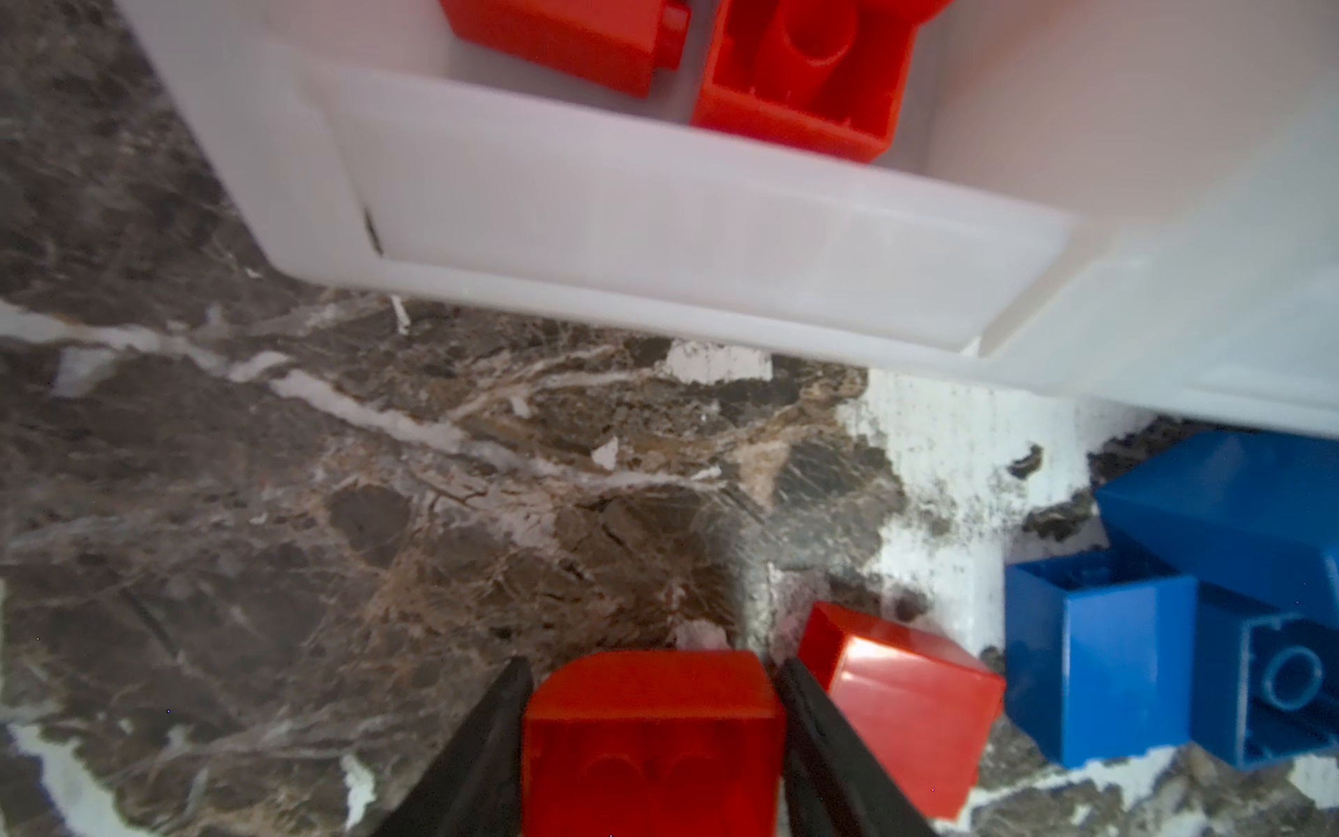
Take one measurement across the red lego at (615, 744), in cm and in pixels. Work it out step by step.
Real size ≈ 4.7 cm
Edge pixels: (523, 744), (784, 744)
Size in pixels = 784 − 523 = 261 px
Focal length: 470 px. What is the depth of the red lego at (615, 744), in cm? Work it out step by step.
Distance = focal length × real size / size in pixels = 470 × 4.7 / 261 = 8.5 cm
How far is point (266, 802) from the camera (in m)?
0.10
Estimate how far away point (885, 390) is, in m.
0.11
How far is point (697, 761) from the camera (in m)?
0.09
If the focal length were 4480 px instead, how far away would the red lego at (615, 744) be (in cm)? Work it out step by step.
Distance = focal length × real size / size in pixels = 4480 × 4.7 / 261 = 80.7 cm
